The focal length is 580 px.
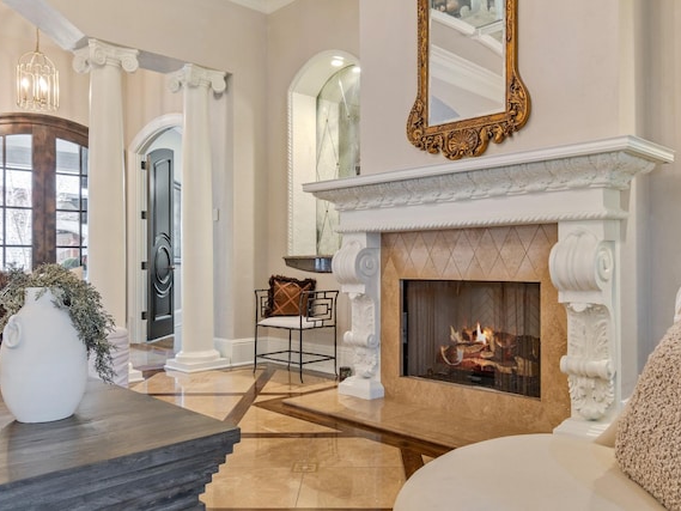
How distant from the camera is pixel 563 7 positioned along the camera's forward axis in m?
2.79

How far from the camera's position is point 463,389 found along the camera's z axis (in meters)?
3.29

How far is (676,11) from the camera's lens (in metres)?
2.87

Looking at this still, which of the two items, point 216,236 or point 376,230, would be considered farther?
point 216,236

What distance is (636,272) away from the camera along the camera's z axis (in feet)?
9.36

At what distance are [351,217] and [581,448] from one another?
252cm

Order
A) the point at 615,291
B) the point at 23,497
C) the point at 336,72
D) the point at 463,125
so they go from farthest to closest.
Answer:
the point at 336,72, the point at 463,125, the point at 615,291, the point at 23,497

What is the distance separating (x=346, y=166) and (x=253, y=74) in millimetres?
1254

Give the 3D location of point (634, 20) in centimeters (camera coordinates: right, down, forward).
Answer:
(144, -115, 280)

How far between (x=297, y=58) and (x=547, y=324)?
340 centimetres

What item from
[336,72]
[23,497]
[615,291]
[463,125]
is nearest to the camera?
[23,497]

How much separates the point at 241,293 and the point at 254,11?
104 inches

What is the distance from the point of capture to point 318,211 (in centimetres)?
533

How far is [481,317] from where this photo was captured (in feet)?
10.9

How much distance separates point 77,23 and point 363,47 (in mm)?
2125

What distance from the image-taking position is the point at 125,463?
4.04ft

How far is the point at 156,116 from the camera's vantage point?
6.50 metres

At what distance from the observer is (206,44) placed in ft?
16.5

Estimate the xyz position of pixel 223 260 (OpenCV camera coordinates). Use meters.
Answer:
(-1.07, 0.04, 5.27)

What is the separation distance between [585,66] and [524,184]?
615 millimetres

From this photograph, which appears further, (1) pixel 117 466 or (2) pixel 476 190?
(2) pixel 476 190

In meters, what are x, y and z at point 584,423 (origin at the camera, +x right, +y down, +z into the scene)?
(1.13, 0.77, 2.65)

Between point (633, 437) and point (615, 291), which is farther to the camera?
point (615, 291)
